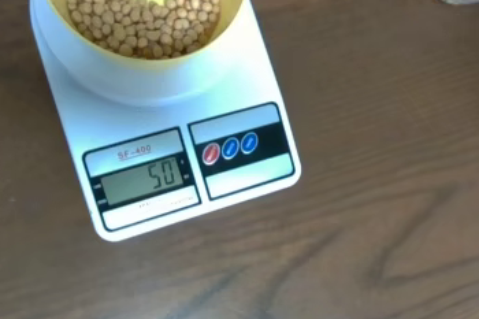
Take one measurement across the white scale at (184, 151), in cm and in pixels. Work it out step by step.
True size ≈ 15.0 cm
Edges: (59, 113), (265, 50)
Size in the image = √((265 − 59)² + (113 − 50)²) = 215 px
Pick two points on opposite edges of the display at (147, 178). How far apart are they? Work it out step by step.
True size ≈ 5.1 cm
Edges: (105, 191), (179, 169)
Size in the image = √((179 − 105)² + (191 − 169)²) = 77 px
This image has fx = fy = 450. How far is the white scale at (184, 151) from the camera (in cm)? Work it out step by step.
Depth = focal length × true size ÷ size in the image = 450 × 15.0 ÷ 215 = 31.4 cm
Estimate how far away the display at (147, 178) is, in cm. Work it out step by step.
Depth = focal length × true size ÷ size in the image = 450 × 5.1 ÷ 77 = 29.8 cm
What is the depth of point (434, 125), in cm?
37.2
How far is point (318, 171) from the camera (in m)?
0.347
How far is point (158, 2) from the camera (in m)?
0.284
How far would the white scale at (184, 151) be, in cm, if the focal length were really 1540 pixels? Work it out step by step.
Depth = focal length × true size ÷ size in the image = 1540 × 15.0 ÷ 215 = 107.4 cm
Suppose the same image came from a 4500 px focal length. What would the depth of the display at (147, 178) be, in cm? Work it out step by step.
Depth = focal length × true size ÷ size in the image = 4500 × 5.1 ÷ 77 = 298.1 cm
